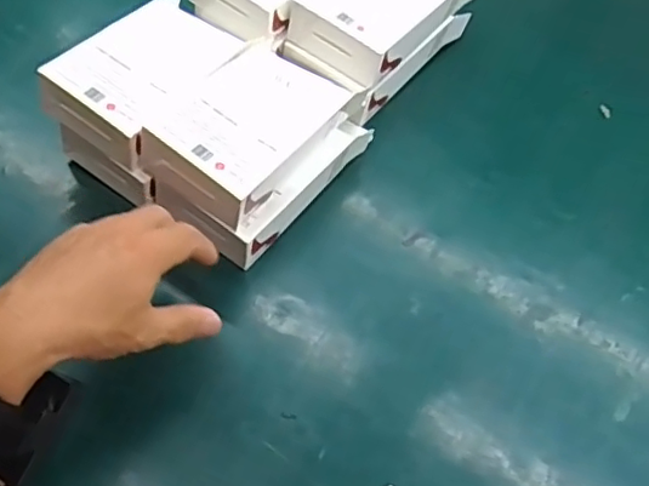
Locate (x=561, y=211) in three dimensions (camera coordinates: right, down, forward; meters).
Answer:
(0.199, -0.025, 0.609)

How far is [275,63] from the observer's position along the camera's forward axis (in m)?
0.554

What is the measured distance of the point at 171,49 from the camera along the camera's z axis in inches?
21.63

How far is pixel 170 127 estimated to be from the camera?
19.36 inches

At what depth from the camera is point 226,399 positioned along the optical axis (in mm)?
462

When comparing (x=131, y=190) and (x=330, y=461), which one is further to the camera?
(x=131, y=190)

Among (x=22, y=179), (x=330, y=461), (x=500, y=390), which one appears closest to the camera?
(x=330, y=461)

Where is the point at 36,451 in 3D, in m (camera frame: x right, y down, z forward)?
(-0.170, 0.123, 0.376)

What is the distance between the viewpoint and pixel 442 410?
0.479m

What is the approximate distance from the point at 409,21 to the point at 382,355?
11.32 inches

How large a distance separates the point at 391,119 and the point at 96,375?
362 millimetres

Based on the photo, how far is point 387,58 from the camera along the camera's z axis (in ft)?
1.958

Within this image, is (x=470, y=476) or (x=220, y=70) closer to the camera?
(x=470, y=476)

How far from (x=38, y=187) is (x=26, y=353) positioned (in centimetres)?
25.6

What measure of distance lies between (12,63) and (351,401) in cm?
44.4

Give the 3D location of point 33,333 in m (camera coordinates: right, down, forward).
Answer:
(-0.153, 0.047, 0.340)

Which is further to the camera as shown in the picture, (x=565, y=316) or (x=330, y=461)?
(x=565, y=316)

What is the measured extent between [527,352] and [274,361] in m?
0.189

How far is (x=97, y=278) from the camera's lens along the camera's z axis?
37.0 centimetres

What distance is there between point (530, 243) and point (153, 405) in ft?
1.097

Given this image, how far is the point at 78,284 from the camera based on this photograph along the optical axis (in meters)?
0.362

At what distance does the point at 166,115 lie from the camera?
50.3 cm

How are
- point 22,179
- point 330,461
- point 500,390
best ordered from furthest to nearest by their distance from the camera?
point 22,179 → point 500,390 → point 330,461
